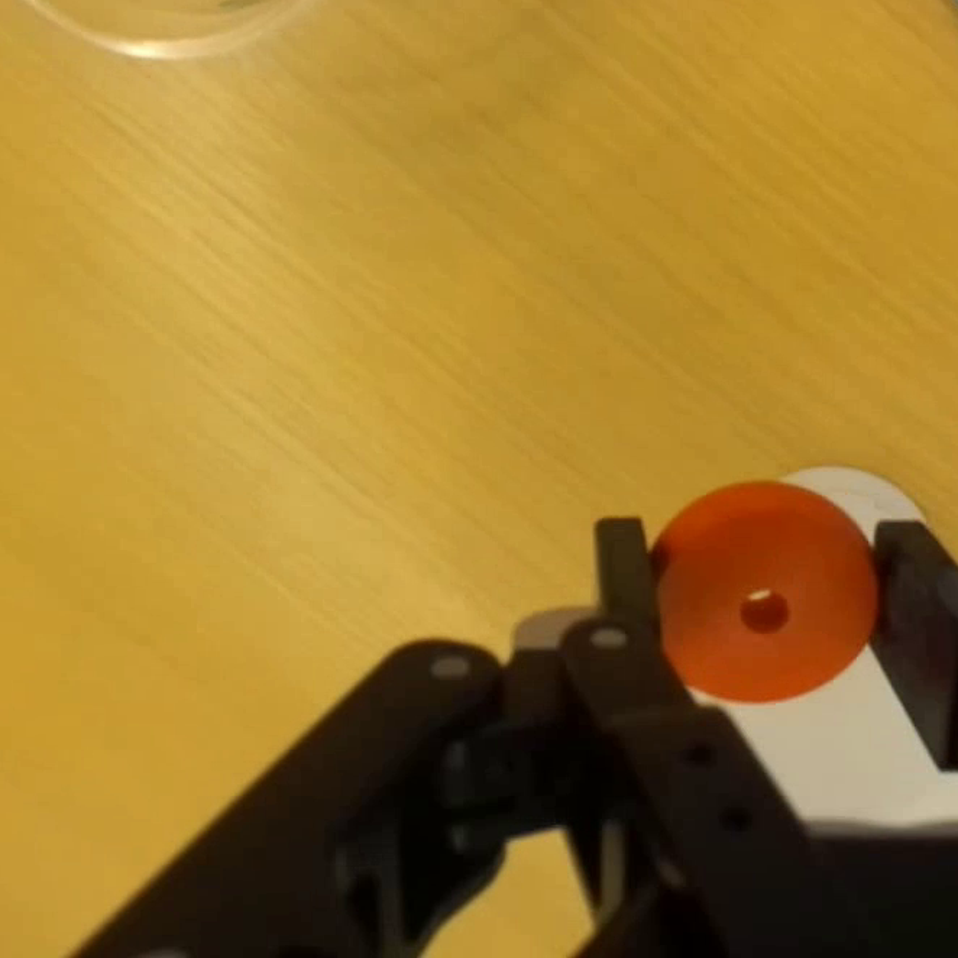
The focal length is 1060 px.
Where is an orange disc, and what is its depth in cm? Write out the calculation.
Pixel: (763, 565)
Edges: (753, 482), (780, 699)
Size in the image = sqrt((780 - 753)^2 + (699 - 482)^2) = 219 px
True size ≈ 3.4 cm
Depth = focal length * true size / size in the image = 1060 * 3.4 / 219 = 16.5 cm
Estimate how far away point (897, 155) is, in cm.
27.8
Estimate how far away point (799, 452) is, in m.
0.31
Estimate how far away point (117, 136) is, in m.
0.33
